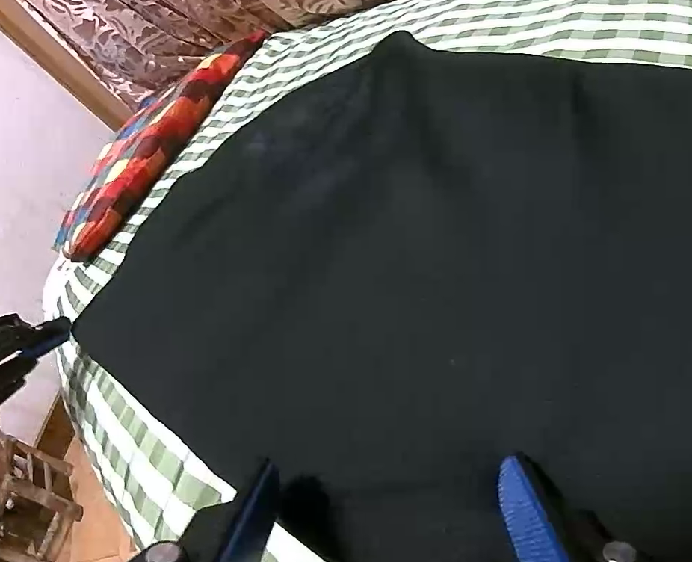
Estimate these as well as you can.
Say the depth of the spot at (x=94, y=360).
0.341 m

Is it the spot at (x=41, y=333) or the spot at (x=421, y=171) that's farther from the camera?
the spot at (x=41, y=333)

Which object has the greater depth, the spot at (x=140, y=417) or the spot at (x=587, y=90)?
the spot at (x=140, y=417)

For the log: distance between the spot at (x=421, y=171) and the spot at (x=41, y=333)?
0.356 m

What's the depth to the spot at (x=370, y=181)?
0.212 m

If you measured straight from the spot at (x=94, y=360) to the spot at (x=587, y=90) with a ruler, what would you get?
0.385 m

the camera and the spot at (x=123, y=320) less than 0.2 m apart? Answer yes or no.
no

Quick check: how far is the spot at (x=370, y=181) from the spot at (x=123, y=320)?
0.234 m

